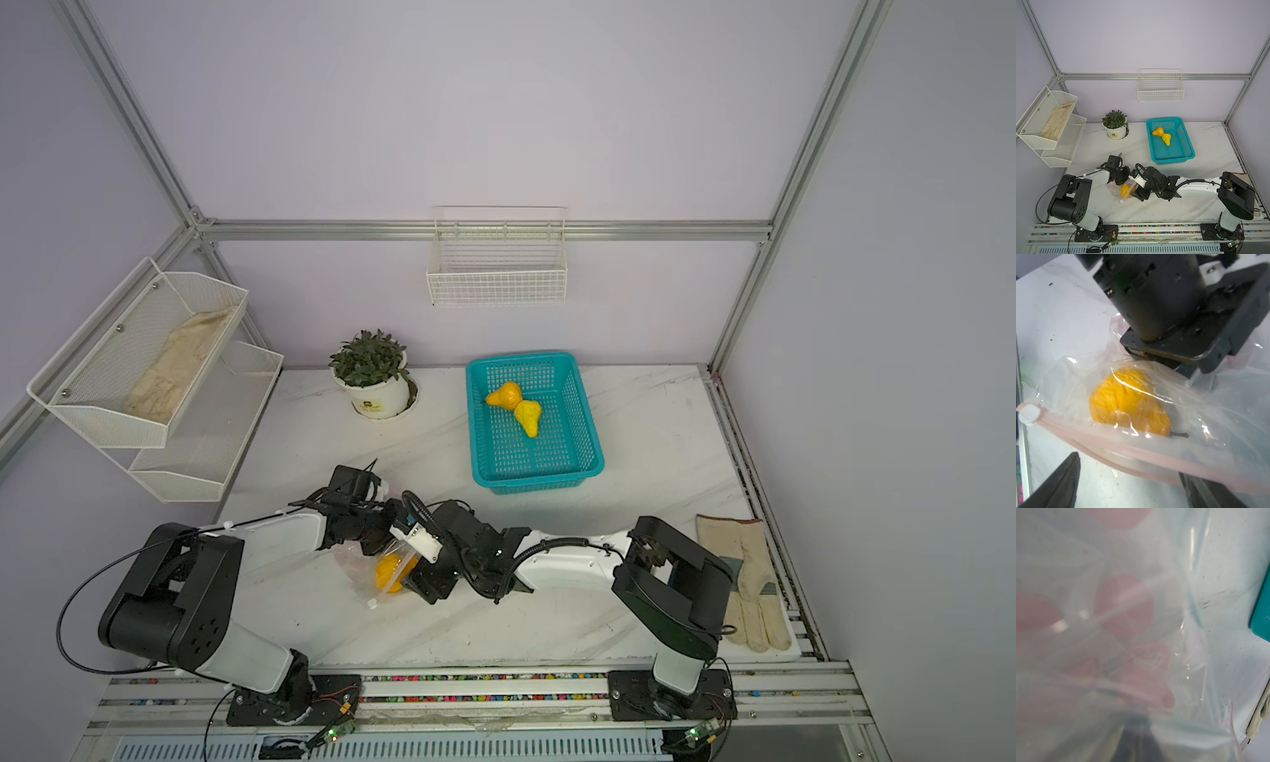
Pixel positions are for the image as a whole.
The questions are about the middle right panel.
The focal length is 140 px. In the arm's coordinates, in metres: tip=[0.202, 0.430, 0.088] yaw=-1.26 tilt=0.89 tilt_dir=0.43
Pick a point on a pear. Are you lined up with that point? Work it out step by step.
Pear: pixel (1126, 399)
Spot straight below the gripper: (1140, 455)
Error right in the image: about -0.005 m
Error up in the image: about 0.041 m
Image right, in the arm's axes = (cos(yaw), sin(yaw)) = (cos(-1.26), sin(-1.26)) = (0.306, -0.952)
Image up, in the arm's axes = (-sin(yaw), cos(yaw)) = (0.952, 0.306)
Move = error right * image right + error up * image up = -0.005 * (0.306, -0.952) + 0.041 * (0.952, 0.306) = (0.038, 0.017) m
Goal = tip + move = (0.202, 0.430) + (0.038, 0.017) = (0.240, 0.447) m
Distance to move = sqrt(0.038^2 + 0.017^2) = 0.042 m
Lined up (within 0.02 m)? 0.042 >= 0.02, so no
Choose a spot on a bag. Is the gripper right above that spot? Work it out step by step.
Bag: pixel (1236, 407)
Spot straight below the gripper: (1140, 455)
Error right in the image: about 0.111 m
Error up in the image: about 0.046 m
Image right, in the arm's axes = (cos(yaw), sin(yaw)) = (cos(-1.26), sin(-1.26)) = (0.306, -0.952)
Image up, in the arm's axes = (-sin(yaw), cos(yaw)) = (0.952, 0.306)
Move = error right * image right + error up * image up = 0.111 * (0.306, -0.952) + 0.046 * (0.952, 0.306) = (0.078, -0.092) m
Goal = tip + move = (0.202, 0.430) + (0.078, -0.092) = (0.280, 0.338) m
Distance to move = sqrt(0.078^2 + (-0.092)^2) = 0.121 m
Lined up (within 0.02 m)? 0.121 >= 0.02, so no
